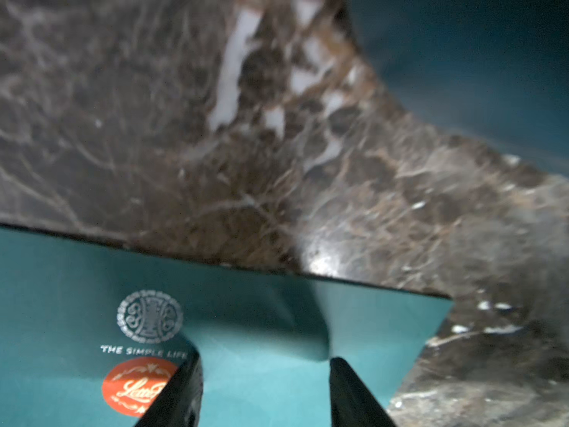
Lining up the fingers on the green envelope at (x=24, y=312) means moving them 7.2 cm to the left and 2.9 cm up.
The estimated depth of the green envelope at (x=24, y=312) from the camera is 7.9 cm.
